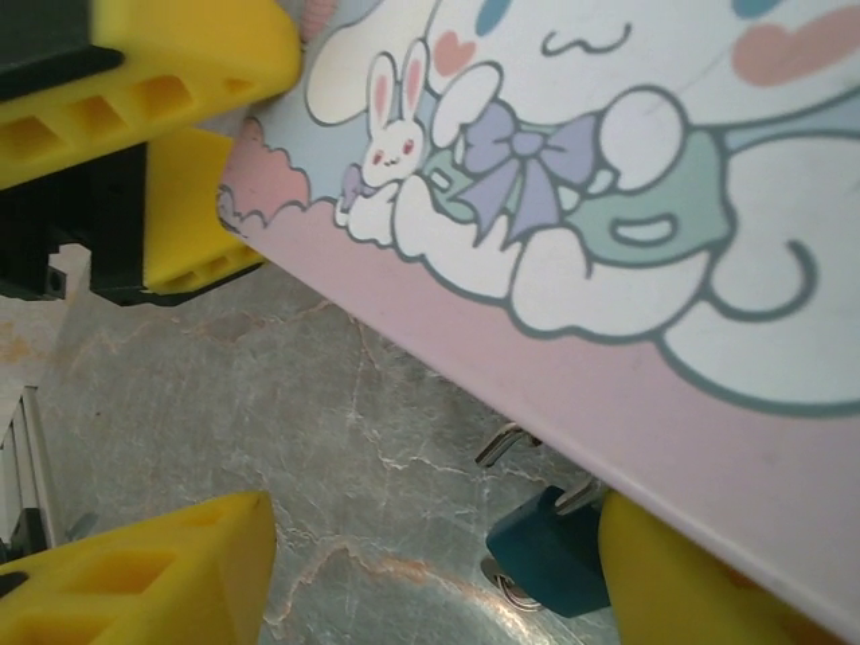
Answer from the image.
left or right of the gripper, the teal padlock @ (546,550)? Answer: Right
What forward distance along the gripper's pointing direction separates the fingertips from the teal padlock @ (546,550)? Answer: 0.6 cm
